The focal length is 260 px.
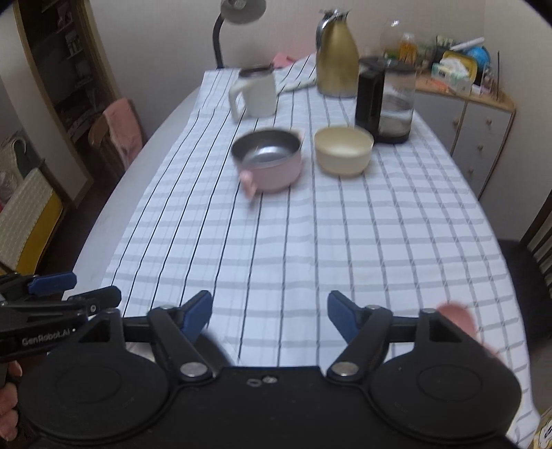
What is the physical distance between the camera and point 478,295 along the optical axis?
10.93 inches

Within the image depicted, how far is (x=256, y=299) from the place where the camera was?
1.087ft

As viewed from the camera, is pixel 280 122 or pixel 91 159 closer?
pixel 280 122

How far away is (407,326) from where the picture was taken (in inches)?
3.17

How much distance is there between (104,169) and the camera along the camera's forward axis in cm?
205.0

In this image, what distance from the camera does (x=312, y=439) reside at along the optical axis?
0.117ft

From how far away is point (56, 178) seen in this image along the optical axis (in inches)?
58.25

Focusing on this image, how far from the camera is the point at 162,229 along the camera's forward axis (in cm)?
43.1

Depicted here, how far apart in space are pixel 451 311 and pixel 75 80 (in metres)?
3.851

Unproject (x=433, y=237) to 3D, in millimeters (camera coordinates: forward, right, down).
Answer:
(352, 259, 4)

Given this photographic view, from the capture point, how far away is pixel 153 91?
1.050 metres

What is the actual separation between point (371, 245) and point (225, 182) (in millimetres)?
293

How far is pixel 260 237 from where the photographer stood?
15.53 inches

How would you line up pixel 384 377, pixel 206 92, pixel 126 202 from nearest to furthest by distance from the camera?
1. pixel 384 377
2. pixel 126 202
3. pixel 206 92

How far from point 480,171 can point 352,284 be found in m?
1.116

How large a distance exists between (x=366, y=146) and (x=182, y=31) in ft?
3.280

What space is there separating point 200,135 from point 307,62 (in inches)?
20.64

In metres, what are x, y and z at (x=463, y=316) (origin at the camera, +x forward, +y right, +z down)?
(0.221, 0.217, 0.092)

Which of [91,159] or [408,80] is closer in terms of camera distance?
[408,80]

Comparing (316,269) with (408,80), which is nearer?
(316,269)

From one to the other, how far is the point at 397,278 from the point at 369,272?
4.3cm

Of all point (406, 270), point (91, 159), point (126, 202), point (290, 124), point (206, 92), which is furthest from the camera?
point (91, 159)

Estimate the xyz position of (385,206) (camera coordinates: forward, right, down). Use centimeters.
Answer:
(40.3, 19.2, -4.8)
